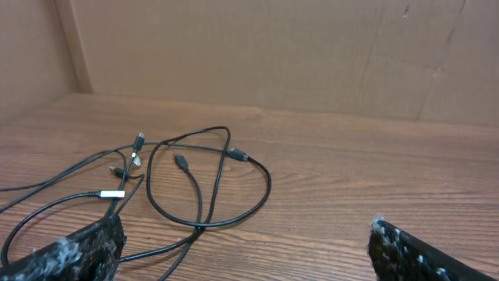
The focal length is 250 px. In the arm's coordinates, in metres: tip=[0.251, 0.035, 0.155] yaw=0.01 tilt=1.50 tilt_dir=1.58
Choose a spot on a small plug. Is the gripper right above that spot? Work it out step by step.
Small plug: pixel (181, 161)
Where the gripper would land: below the image
Offset right in the image ≈ -0.102 m
Offset up in the image ≈ 0.266 m
Image right, in the arm's axes = (cos(yaw), sin(yaw)) = (cos(0.01), sin(0.01)) = (1.000, 0.010)
Image up, in the arm's axes = (-sin(yaw), cos(yaw)) = (-0.010, 1.000)
Move = offset right × image right + offset up × image up = -0.102 × (1.000, 0.010) + 0.266 × (-0.010, 1.000) = (-0.105, 0.265) m
New position = tip + move = (0.251, 0.035) + (-0.105, 0.265) = (0.146, 0.300) m
Distance to move = √((-0.105)² + 0.265²) = 0.285 m
Lined up (within 0.02 m)? 0.285 ≥ 0.02, so no
